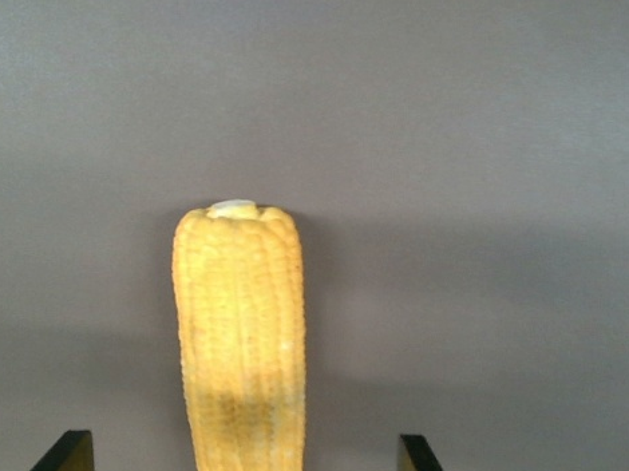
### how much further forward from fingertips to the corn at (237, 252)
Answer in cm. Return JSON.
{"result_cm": 3.1}

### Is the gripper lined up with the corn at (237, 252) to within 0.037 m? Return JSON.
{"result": false}

